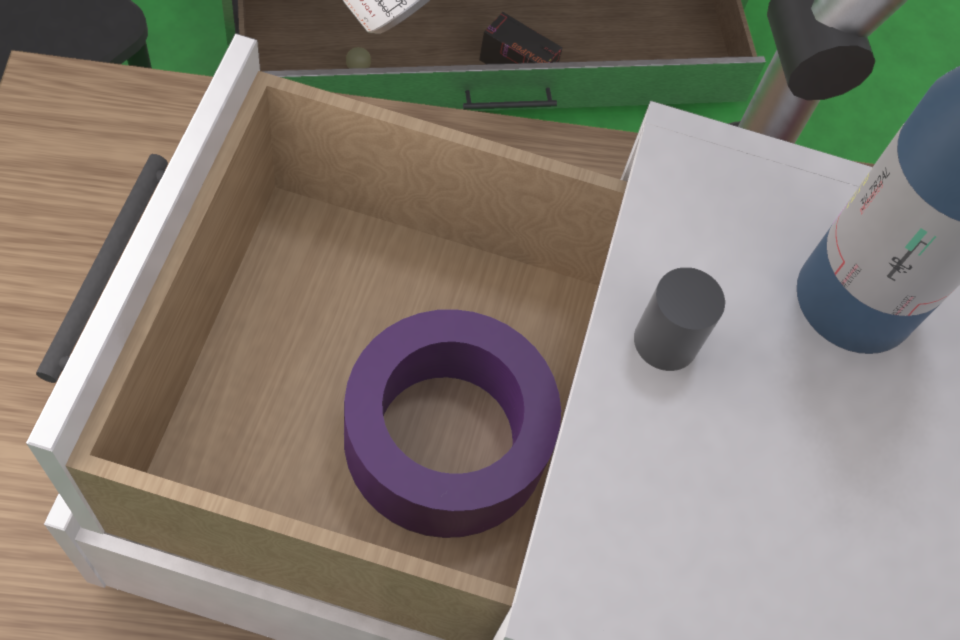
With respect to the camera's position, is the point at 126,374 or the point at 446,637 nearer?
the point at 126,374

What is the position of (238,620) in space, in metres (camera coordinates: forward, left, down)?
(0.723, 0.150, 0.187)

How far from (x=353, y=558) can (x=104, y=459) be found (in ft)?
0.432

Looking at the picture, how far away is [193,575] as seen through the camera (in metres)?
0.653

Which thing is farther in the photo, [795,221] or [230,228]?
[230,228]

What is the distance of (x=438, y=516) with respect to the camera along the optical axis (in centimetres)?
60.1

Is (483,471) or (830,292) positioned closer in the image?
(830,292)

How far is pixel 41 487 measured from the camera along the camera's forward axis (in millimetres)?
787

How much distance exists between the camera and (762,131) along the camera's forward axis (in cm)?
87.5

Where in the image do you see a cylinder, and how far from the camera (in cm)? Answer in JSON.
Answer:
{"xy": [679, 318], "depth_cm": 50.1}

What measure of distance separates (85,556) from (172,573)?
0.205 feet

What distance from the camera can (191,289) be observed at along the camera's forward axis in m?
0.611

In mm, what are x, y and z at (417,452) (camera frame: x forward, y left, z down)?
(655, 35, 75)

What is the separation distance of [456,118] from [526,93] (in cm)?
100.1

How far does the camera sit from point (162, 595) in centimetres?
72.2

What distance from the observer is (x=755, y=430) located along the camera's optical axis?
20.79 inches

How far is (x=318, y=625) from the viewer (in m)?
0.670

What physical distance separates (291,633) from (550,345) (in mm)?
237
